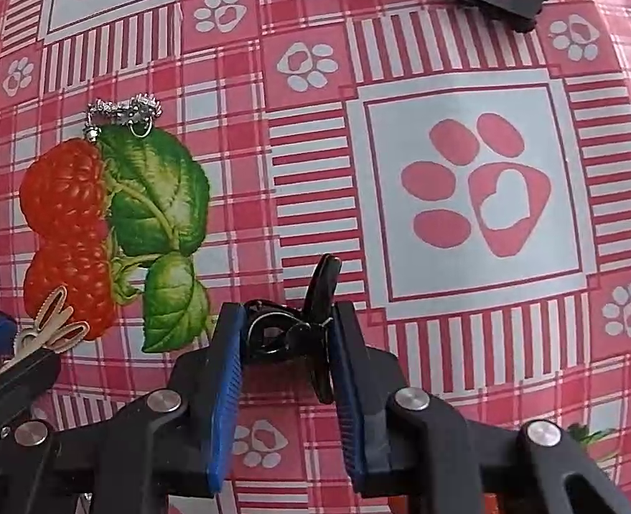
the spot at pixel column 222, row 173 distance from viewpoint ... 13.9cm
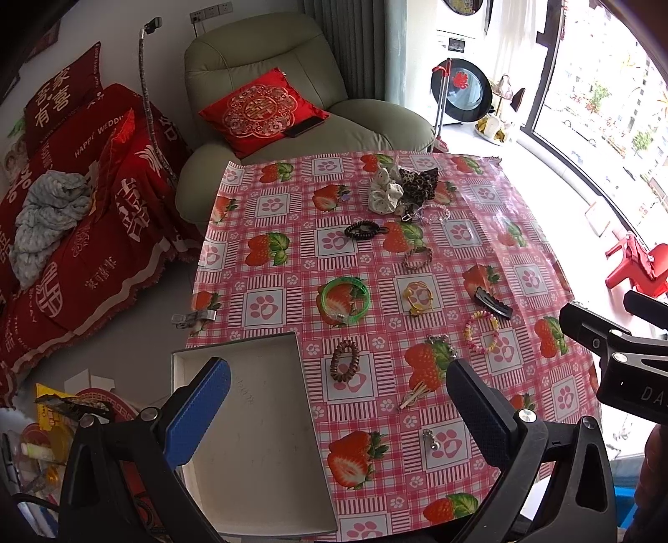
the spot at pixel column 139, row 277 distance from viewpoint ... 90.3cm
